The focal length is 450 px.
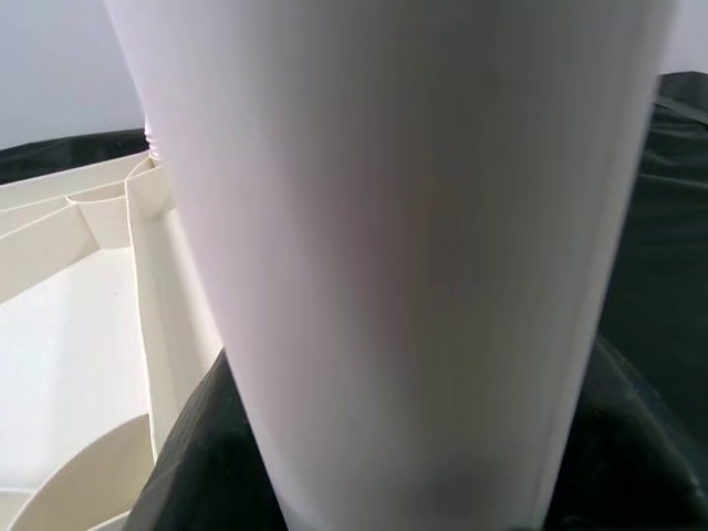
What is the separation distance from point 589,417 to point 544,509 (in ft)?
0.05

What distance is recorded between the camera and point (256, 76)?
0.154 feet

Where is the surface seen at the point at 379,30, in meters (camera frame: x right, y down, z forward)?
(0.002, -0.022, 0.043)

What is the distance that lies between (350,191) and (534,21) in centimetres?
2.6

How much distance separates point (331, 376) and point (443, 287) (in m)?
0.02

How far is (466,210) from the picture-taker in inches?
2.08

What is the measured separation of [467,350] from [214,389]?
0.124 feet

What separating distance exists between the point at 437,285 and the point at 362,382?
0.02 m

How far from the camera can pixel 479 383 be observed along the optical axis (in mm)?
64

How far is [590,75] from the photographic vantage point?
6.2 cm

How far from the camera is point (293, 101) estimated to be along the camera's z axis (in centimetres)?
4.7

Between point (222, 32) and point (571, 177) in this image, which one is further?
point (571, 177)

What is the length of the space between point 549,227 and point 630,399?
0.03 m

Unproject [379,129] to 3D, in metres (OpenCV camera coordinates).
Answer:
(0.003, -0.014, 0.048)

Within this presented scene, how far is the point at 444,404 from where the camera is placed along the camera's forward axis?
64 mm

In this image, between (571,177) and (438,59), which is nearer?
(438,59)

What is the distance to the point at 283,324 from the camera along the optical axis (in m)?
0.06

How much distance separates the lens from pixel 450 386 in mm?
63

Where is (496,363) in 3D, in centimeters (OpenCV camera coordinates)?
(2.0, 1.5, 6.3)

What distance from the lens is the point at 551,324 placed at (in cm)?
6.6
